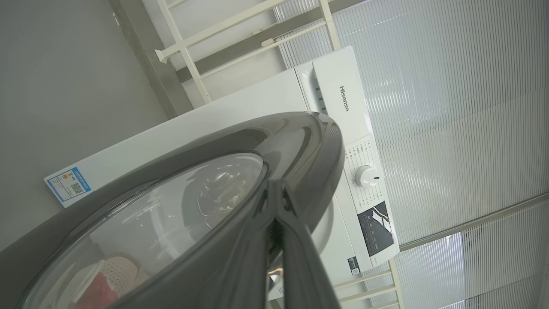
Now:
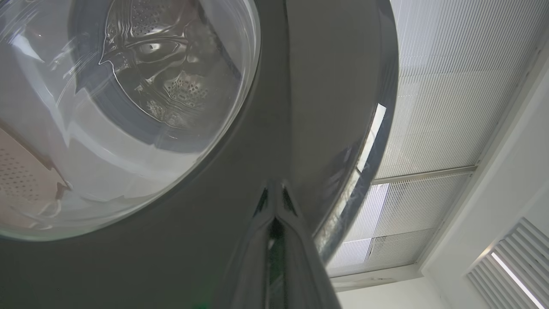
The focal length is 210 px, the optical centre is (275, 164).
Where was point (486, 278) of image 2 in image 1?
out of view
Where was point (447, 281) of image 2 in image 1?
out of view
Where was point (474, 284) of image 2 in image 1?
out of view
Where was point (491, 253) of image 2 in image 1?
out of view
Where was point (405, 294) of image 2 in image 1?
out of view
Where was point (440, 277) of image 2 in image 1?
out of view
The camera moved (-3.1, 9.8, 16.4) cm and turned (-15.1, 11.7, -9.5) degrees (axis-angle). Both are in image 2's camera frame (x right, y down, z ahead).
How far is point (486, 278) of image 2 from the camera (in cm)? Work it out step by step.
In image 1: out of view, so can't triangulate
Depth by eye ≈ 187.4 cm
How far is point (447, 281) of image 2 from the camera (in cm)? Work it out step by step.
In image 1: out of view, so can't triangulate
Depth by eye ≈ 227.0 cm
